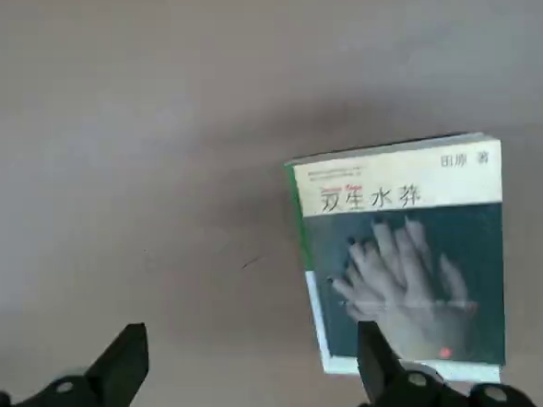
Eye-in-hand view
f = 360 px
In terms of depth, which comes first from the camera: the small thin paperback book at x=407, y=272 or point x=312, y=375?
The small thin paperback book at x=407, y=272
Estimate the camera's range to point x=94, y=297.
Approx. 0.520 meters
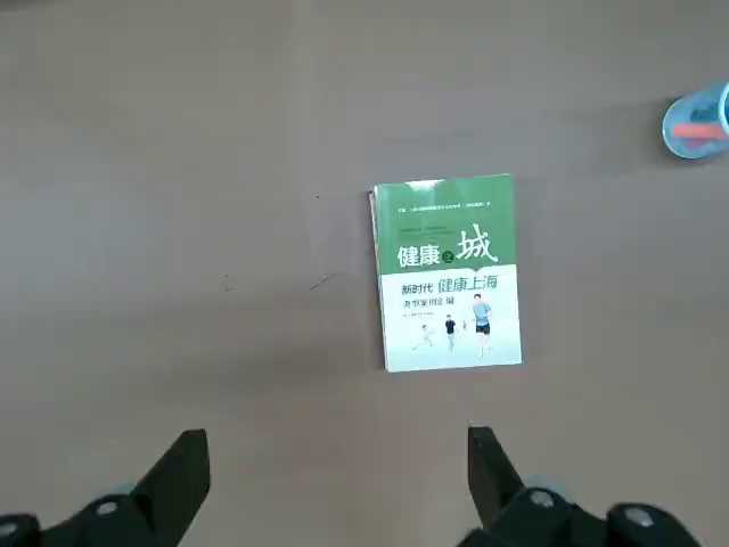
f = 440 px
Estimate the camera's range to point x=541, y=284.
Approx. 0.602 meters
